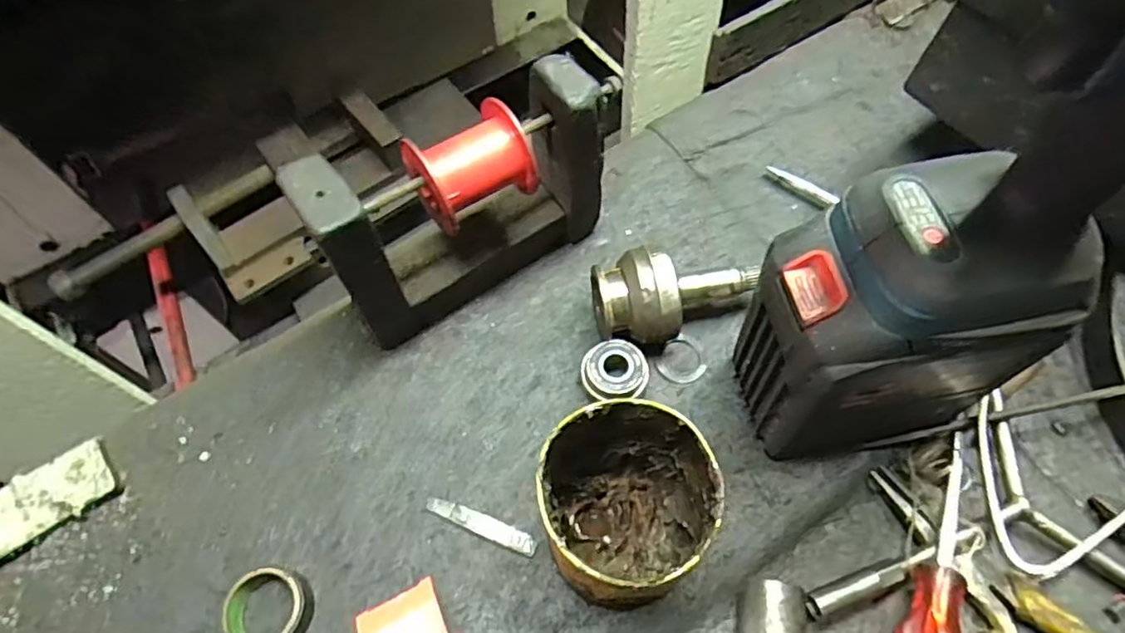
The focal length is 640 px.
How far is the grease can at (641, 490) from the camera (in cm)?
30.5
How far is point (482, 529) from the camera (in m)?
0.357
